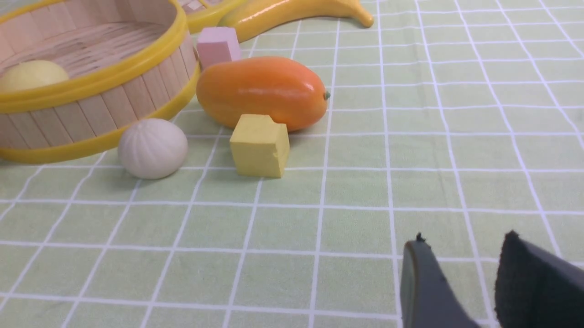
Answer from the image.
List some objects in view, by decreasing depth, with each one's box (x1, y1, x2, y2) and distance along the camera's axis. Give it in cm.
- pink block: [196, 27, 241, 69]; 41.3 cm
- round wooden basket: [0, 0, 200, 164]; 33.8 cm
- white garlic bulb: [118, 118, 188, 179]; 31.4 cm
- yellow cube block: [230, 114, 290, 178]; 30.2 cm

